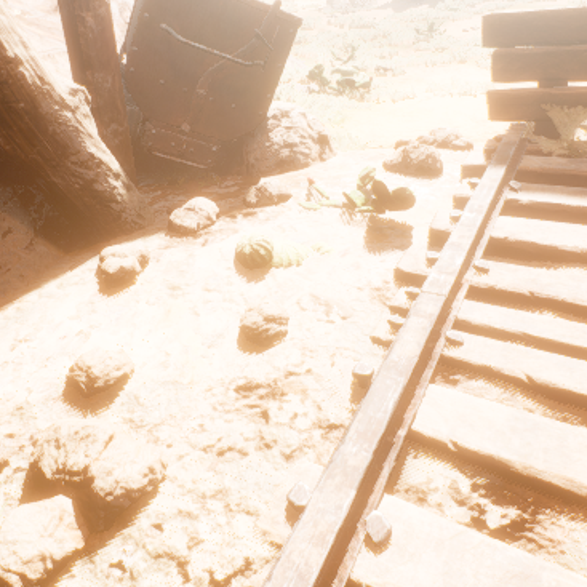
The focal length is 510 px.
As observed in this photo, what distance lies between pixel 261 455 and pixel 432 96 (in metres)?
6.15

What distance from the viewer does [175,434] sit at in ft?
5.23

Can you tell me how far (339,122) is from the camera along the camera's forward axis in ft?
16.3

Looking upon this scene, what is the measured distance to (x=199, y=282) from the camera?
7.11 ft

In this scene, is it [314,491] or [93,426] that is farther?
[93,426]

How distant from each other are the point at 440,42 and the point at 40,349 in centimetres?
981

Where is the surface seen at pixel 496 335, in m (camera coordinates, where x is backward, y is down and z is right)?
(-1.86, 0.13, 0.69)

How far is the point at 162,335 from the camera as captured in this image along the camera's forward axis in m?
1.93

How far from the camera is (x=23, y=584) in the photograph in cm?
119

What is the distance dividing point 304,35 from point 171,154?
9.54 meters

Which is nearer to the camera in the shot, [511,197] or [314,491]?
[314,491]

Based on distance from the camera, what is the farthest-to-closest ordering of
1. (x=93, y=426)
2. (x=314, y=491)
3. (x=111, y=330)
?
(x=111, y=330)
(x=93, y=426)
(x=314, y=491)

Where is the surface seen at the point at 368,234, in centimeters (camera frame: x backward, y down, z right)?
(-261, -31, 37)

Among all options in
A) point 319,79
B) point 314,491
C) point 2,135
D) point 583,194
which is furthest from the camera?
point 319,79

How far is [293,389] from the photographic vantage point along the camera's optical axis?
5.48ft

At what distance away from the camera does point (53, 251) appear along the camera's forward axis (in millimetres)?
2514

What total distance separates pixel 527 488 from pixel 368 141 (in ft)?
11.7

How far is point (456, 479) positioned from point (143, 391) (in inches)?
38.6

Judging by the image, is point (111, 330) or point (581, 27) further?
point (581, 27)

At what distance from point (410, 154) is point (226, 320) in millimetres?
2024

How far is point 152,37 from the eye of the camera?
2951 mm

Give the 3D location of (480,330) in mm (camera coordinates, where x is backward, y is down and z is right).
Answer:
(-1883, 112, 647)

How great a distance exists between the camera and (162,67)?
3.06 metres
